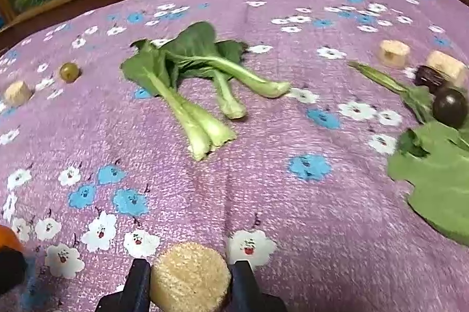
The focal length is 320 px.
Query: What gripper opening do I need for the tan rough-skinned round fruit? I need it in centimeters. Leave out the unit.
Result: 3.1
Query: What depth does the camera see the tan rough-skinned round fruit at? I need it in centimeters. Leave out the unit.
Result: 10.9
